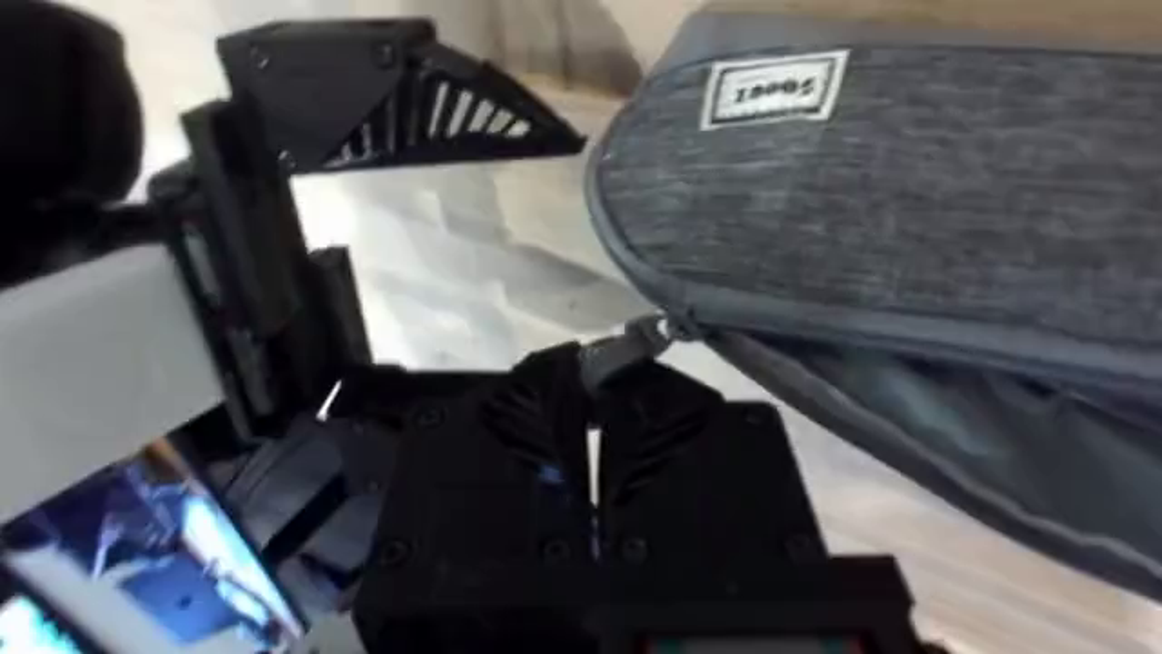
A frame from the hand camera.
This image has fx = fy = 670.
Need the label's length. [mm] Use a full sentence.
A ruler laid along the label would read about 36 millimetres.

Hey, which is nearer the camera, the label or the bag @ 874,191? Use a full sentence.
Between the label and the bag @ 874,191, the one closer to the camera is the bag.

